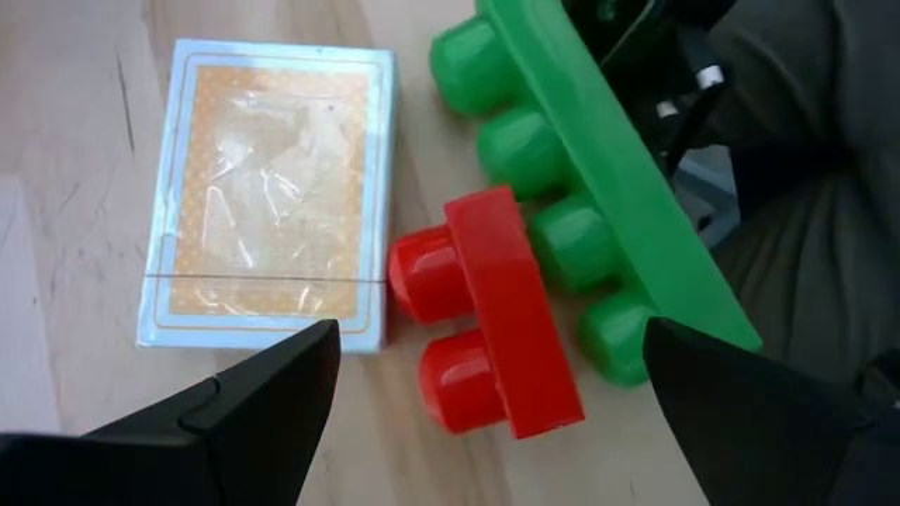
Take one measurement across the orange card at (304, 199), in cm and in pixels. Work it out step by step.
Physical size ≈ 6.7 cm
Edges: (154, 191), (389, 205)
Apparent size = √((389 − 154)² + (205 − 191)²) = 235 px
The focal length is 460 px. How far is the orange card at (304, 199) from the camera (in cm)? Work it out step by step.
Depth = focal length × physical size ÷ apparent size = 460 × 6.7 ÷ 235 = 13.1 cm
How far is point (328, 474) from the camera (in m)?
0.138
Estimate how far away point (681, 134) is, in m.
0.137
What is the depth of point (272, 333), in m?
0.123
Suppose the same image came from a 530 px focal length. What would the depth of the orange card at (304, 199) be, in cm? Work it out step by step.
Depth = focal length × physical size ÷ apparent size = 530 × 6.7 ÷ 235 = 15.1 cm
